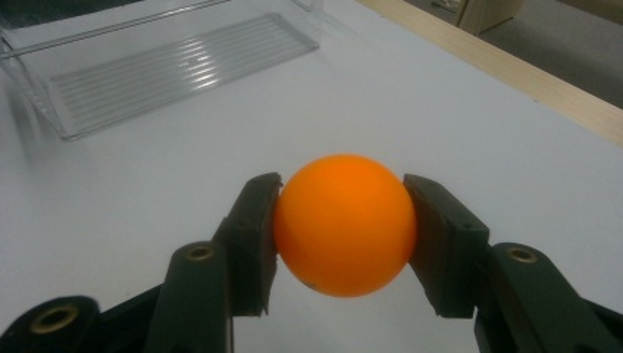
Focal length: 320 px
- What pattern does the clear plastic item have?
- It has a pattern of parallel ridges along its base.
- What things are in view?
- An orange ball held by a dark gripper, a clear plastic tray or rack, and a white tabletop with a wood-coloured edge are in view.
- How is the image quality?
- The image is a little soft and grainy, with fairly dim lighting.
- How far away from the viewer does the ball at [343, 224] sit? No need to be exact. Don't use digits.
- Three inches
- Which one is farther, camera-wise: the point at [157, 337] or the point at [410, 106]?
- The point at [410, 106]
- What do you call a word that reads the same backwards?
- A palindrome
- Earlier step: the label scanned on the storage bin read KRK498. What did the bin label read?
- The bin label read KRK498.
